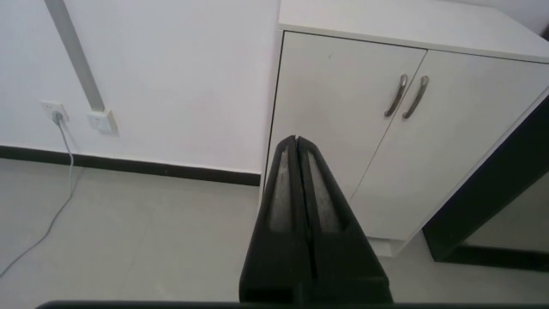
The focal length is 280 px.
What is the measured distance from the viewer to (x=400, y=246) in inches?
36.20

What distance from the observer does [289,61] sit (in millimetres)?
461

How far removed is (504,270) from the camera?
1.017 m

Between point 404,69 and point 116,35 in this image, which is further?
point 116,35

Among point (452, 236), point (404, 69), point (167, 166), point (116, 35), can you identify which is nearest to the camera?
point (404, 69)

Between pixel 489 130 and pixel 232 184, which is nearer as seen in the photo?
pixel 489 130

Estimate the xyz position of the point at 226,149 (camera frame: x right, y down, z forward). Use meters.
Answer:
(-0.168, -0.027, 1.008)

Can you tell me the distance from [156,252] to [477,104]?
3.113 feet

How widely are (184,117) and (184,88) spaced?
0.354ft

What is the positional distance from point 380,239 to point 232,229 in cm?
53.0

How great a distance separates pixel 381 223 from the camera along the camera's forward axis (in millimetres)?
831

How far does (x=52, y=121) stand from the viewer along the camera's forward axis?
0.961 m

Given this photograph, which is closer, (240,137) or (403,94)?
(403,94)

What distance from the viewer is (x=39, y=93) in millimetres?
882

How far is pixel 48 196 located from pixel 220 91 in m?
0.757

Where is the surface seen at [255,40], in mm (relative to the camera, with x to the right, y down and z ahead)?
(-46, -299, 724)

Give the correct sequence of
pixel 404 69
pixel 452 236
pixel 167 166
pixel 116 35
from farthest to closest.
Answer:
1. pixel 167 166
2. pixel 452 236
3. pixel 116 35
4. pixel 404 69

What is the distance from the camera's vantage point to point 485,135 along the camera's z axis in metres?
0.570

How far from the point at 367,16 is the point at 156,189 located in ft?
3.009

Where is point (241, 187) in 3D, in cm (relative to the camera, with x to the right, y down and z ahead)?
(-12.5, 11.9, 111.5)

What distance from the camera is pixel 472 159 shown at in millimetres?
620

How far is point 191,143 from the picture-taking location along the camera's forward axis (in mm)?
996

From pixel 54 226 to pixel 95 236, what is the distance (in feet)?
0.497
